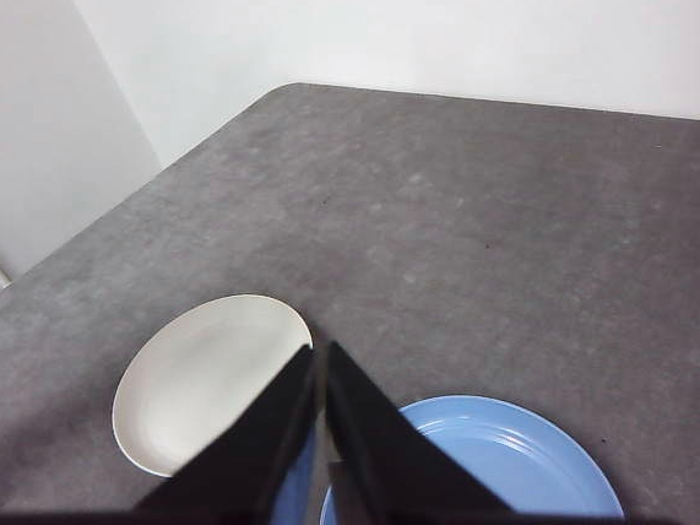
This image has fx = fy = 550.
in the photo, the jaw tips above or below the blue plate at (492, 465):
above
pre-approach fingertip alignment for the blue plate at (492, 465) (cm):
12.9 right, 24.0 down
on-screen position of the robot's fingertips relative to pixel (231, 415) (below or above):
above
